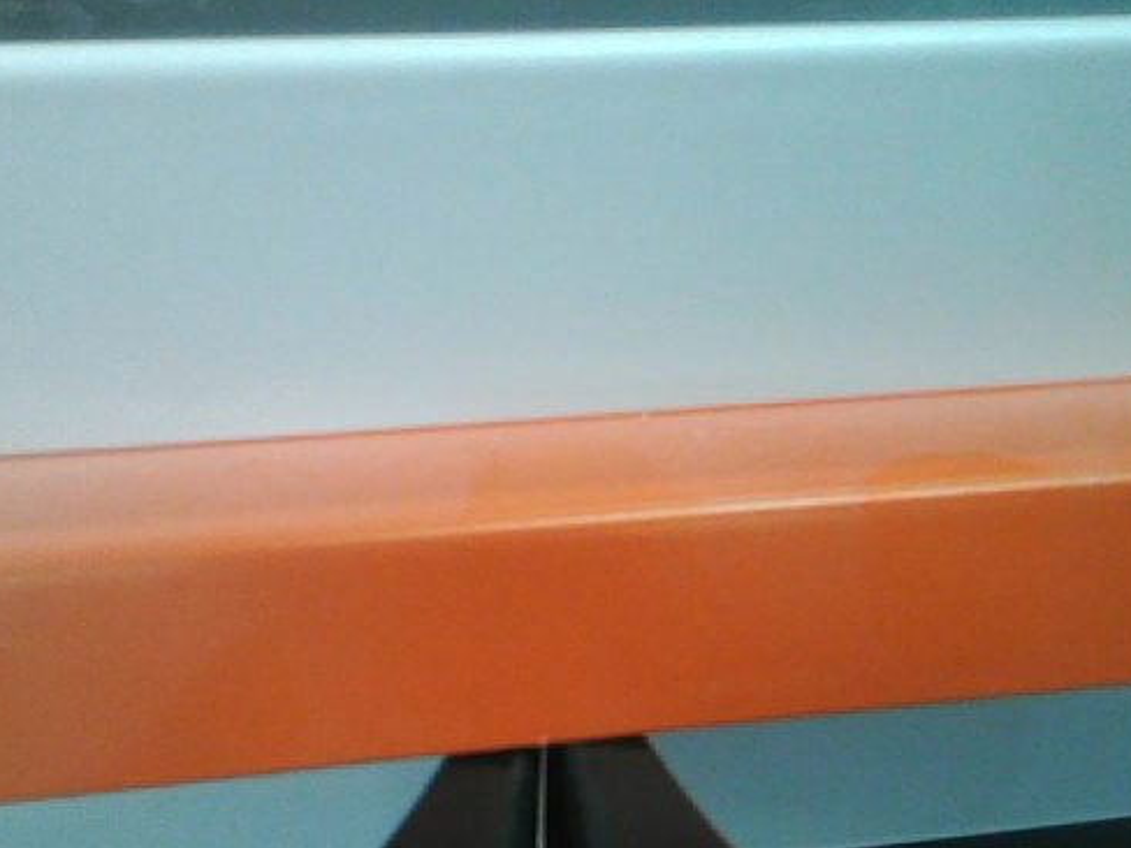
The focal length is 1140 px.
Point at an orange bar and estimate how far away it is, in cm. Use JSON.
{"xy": [147, 617], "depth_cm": 9.1}
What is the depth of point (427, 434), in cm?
11.2
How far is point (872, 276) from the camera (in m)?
0.114
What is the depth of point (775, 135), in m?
0.113
